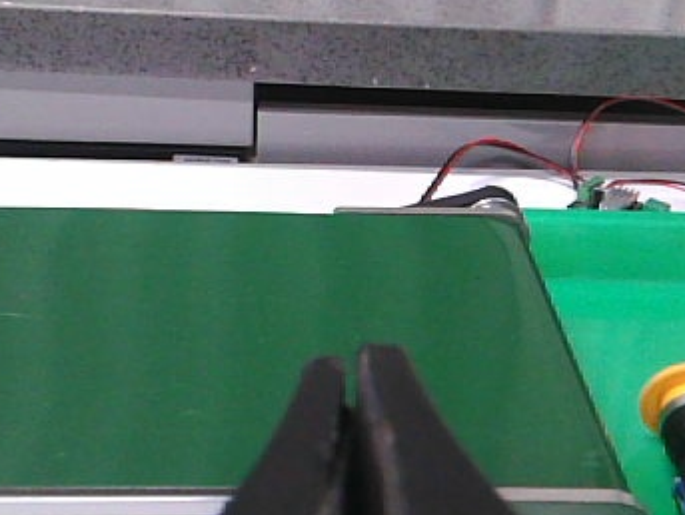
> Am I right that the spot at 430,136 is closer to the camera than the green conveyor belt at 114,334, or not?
No
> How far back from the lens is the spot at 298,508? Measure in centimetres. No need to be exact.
8 cm
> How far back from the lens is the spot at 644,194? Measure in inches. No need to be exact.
22 in
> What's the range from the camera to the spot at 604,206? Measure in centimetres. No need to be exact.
53 cm
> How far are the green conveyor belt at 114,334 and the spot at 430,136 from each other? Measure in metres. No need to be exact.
0.30 m
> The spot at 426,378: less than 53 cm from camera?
Yes
